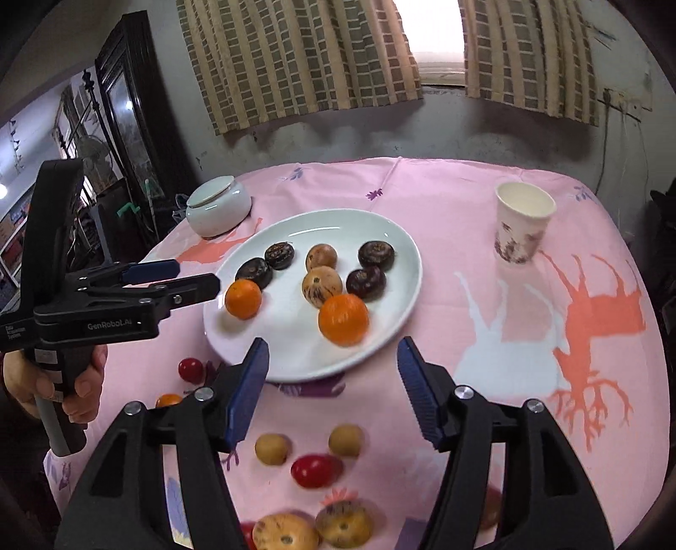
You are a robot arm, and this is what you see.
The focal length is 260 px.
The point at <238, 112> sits 85.7 cm from the camera.
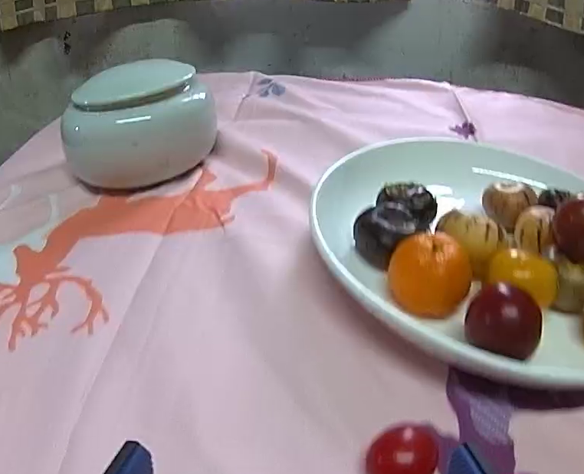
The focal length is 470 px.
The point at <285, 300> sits 26.0 cm from the camera.
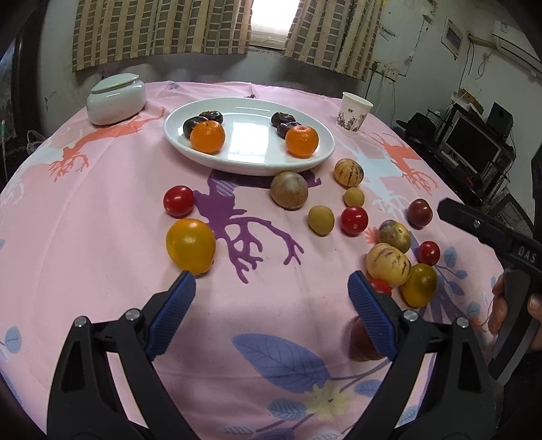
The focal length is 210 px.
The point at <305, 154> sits 27.4 cm from the camera.
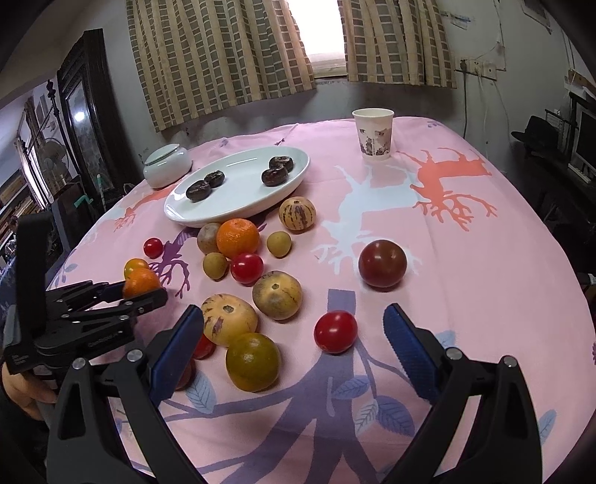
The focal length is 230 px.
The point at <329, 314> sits 15.2 cm from the camera.
